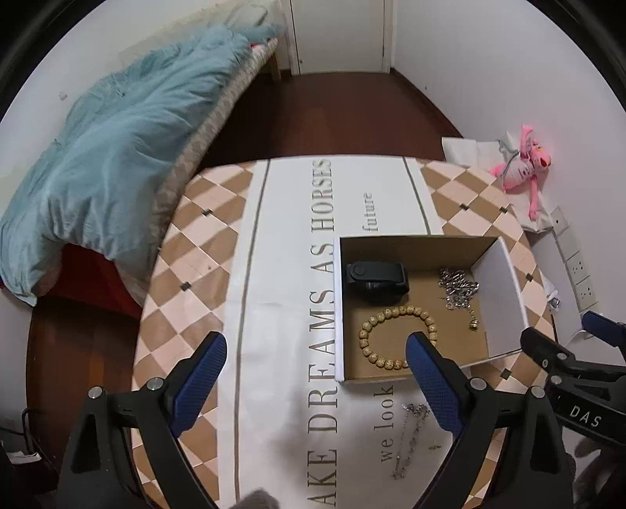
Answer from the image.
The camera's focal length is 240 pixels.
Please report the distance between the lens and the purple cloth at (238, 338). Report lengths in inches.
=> The camera can't see the purple cloth from here.
Where in the image do you see the table, and how far from the camera (in inches)?
=> (219, 250), 11.6 inches
Determine whether the surface at (197, 244) is positioned farther from the camera than the box. Yes or no?
=> Yes.
